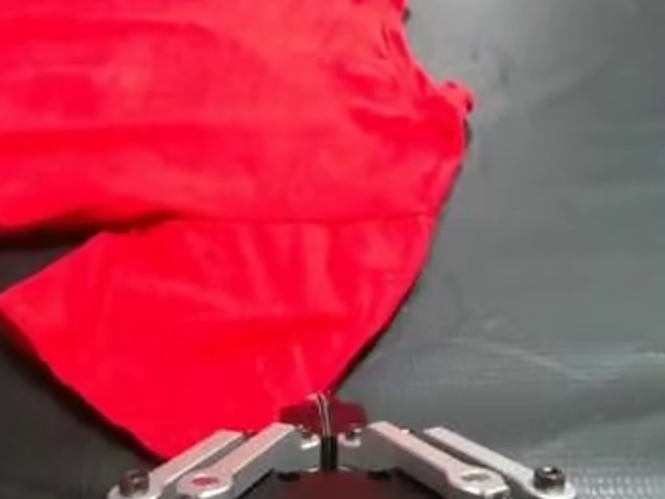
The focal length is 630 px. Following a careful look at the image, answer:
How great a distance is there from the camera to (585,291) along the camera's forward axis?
0.951ft

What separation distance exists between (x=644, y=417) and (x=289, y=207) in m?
0.181

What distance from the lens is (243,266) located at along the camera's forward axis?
29.1cm

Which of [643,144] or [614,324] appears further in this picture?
[643,144]

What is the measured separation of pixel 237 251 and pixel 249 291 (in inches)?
1.10

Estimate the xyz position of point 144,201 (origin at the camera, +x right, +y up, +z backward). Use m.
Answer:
(-0.099, 0.025, -0.324)

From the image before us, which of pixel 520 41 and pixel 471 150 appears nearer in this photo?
pixel 471 150

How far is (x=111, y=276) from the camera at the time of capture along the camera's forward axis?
0.287 m

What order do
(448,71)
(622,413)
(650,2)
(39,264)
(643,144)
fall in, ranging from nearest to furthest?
(622,413)
(39,264)
(643,144)
(448,71)
(650,2)

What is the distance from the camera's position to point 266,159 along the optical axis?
1.140ft

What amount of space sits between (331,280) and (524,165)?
0.149m

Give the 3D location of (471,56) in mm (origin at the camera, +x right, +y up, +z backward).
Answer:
(99, 139, -463)

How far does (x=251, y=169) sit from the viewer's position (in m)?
0.343

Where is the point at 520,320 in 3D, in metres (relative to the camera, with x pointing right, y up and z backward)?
(0.081, -0.031, -0.279)

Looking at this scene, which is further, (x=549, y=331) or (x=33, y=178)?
(x=33, y=178)

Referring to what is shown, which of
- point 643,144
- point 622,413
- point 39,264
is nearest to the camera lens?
point 622,413

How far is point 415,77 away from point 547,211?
13.7cm

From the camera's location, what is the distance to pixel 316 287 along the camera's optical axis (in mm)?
278

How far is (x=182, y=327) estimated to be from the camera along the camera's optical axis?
26.5cm

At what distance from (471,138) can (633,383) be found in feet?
0.599

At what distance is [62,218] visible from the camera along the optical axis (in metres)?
0.324

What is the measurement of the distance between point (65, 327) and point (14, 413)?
41mm

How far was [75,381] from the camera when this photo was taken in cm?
24.5
